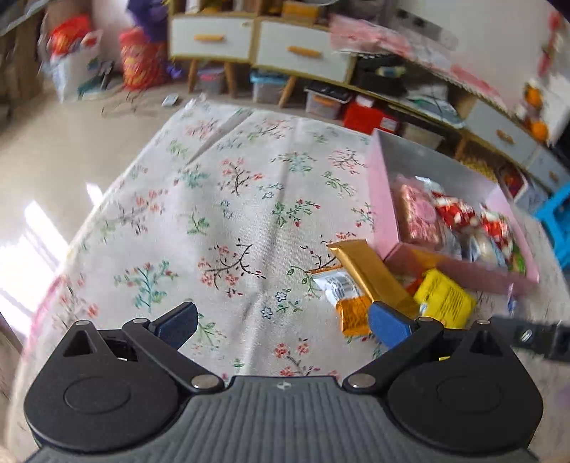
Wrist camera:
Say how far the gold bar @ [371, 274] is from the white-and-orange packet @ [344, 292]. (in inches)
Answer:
around 1.0 in
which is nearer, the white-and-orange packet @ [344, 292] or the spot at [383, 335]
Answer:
the spot at [383, 335]
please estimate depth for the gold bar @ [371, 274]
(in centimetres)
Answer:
around 20.3 cm
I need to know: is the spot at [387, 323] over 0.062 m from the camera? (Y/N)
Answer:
Y
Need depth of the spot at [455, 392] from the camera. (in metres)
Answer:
around 0.048 m
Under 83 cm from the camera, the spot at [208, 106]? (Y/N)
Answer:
Y
